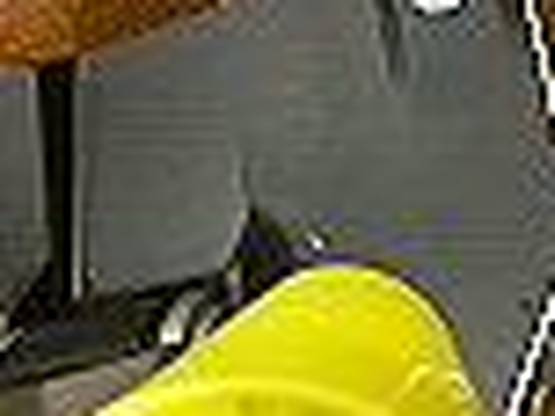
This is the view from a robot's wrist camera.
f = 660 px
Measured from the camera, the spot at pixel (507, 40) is 0.418 m away.
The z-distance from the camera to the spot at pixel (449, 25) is 0.435 m.
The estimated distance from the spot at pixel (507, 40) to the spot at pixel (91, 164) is 0.371 m.
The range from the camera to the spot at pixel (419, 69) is 0.442 m.
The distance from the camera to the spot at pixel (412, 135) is 0.442 m.
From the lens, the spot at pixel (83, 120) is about 0.616 m away.
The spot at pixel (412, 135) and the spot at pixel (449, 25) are 0.078 m apart.
